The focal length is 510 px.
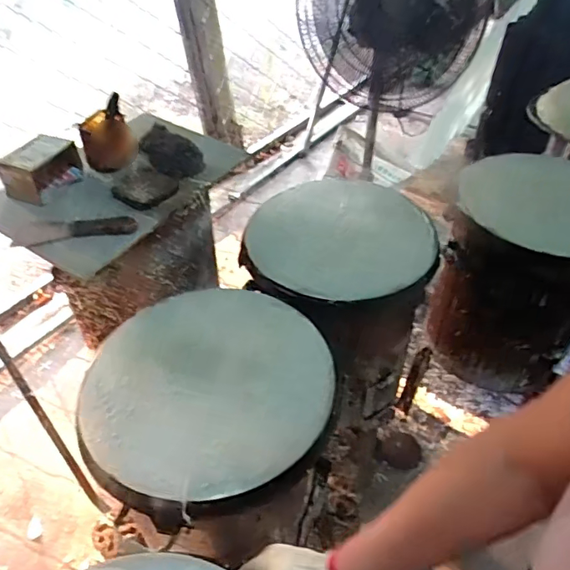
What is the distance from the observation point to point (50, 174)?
1.03m

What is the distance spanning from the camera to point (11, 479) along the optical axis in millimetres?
1562

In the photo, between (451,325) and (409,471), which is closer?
(451,325)

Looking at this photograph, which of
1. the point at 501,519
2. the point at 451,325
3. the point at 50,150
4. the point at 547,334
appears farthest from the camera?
the point at 451,325

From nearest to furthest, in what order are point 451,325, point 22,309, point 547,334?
1. point 547,334
2. point 451,325
3. point 22,309

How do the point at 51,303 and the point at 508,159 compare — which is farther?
the point at 51,303

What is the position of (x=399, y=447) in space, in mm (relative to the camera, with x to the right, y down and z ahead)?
(370, 527, 1640)

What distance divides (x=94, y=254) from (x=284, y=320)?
1.240 feet

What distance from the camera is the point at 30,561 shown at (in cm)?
140.1

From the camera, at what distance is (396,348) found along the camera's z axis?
1.17m

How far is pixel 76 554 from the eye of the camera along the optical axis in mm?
1401

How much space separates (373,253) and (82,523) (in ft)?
3.80

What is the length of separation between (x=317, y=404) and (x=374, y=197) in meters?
0.55

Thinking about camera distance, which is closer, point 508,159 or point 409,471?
point 508,159

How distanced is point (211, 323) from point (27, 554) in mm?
1070

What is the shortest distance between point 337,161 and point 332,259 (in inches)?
30.56

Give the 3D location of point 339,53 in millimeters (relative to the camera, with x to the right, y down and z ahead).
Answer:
(172, -725, 1587)

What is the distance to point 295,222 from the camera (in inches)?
42.97

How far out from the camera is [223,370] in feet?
2.62

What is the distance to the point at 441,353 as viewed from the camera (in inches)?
57.52

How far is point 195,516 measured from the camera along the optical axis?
2.215ft

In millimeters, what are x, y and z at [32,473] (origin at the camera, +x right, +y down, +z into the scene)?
(-784, 585, 1568)

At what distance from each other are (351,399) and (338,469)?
1.490ft
